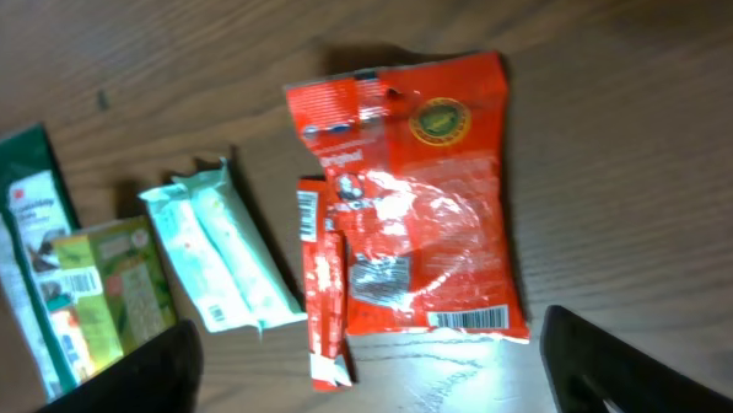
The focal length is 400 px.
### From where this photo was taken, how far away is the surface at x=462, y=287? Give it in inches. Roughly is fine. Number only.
8

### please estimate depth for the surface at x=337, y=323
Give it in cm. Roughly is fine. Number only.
27

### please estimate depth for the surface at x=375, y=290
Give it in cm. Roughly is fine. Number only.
24

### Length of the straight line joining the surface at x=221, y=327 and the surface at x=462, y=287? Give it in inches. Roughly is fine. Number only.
7

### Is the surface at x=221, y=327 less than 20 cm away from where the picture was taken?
nope

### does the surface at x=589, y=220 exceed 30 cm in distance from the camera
nope

